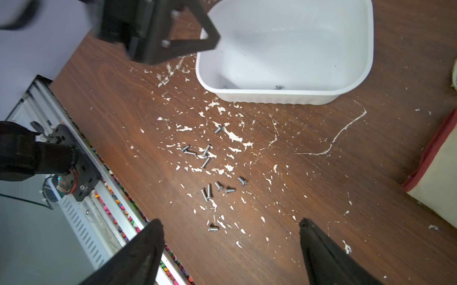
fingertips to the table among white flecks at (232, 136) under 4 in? no
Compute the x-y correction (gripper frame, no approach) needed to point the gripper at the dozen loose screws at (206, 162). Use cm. left 4.6 cm, down 8.2 cm
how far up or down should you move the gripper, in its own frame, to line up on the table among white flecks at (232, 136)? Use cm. down 4.1 cm
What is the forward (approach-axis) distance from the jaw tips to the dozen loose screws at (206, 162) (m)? 0.184 m
